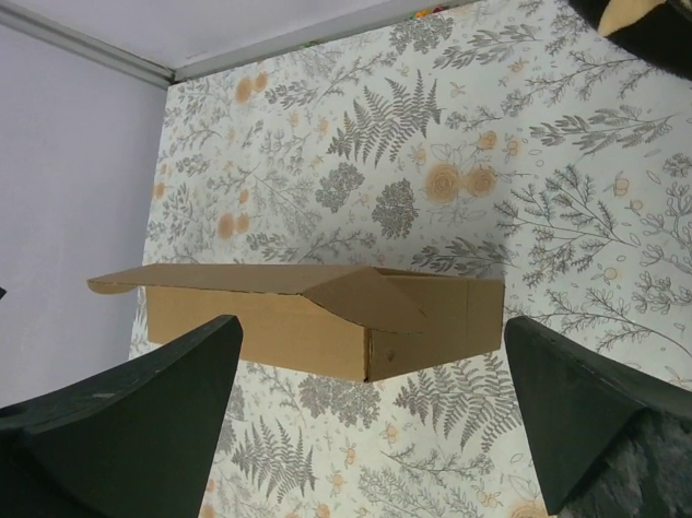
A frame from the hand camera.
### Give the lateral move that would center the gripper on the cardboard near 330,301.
0.8in left

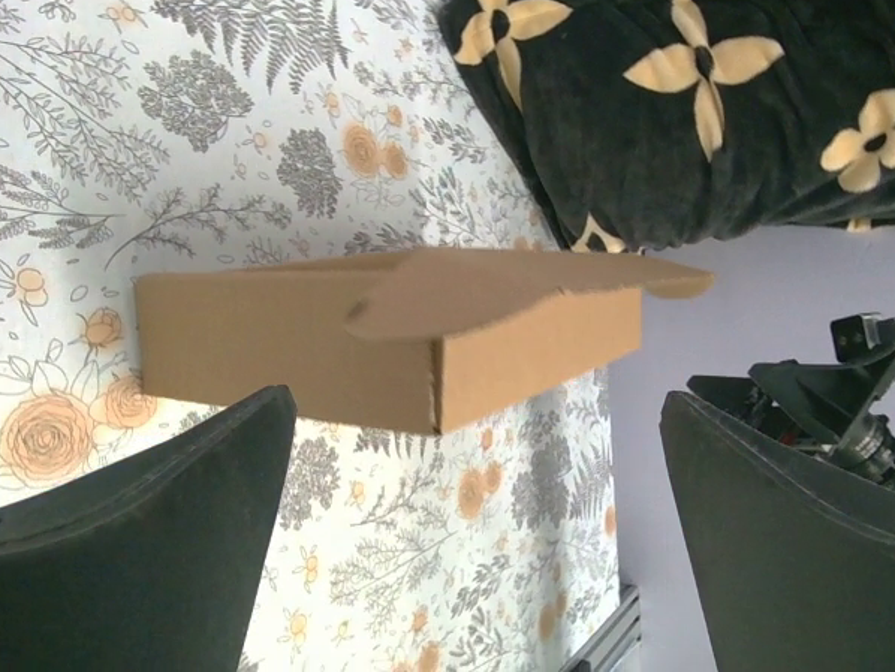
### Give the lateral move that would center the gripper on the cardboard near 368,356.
1.8in left

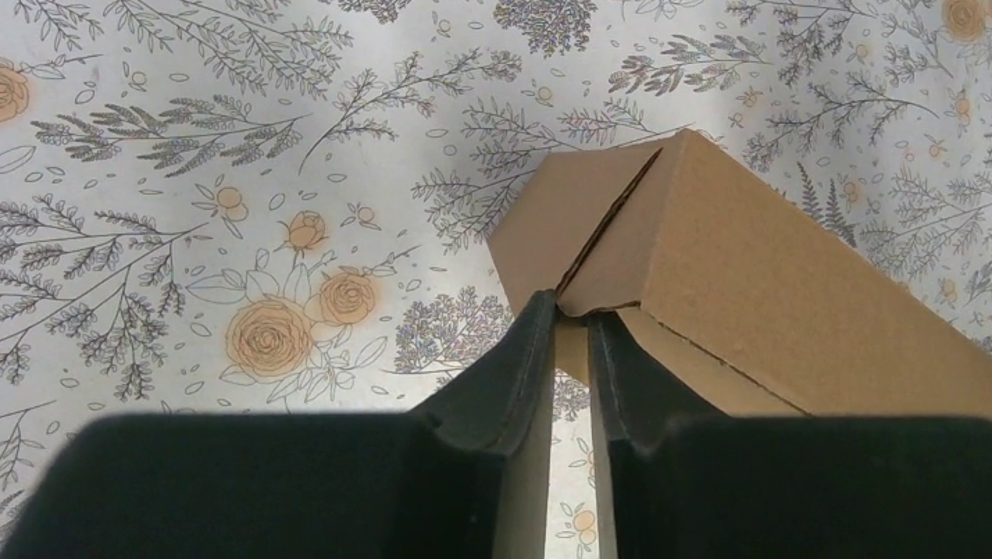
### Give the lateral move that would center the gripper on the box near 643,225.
0.6in right

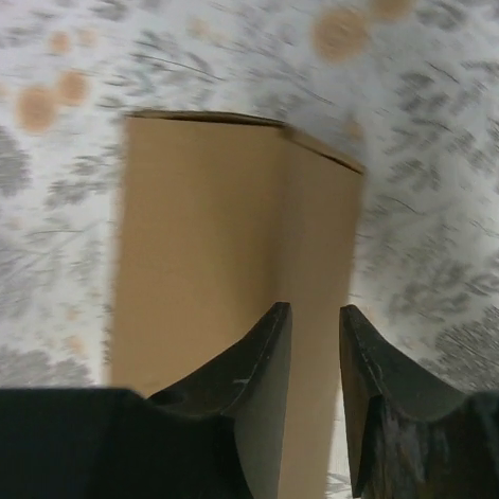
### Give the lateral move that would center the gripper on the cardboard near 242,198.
1.0in left

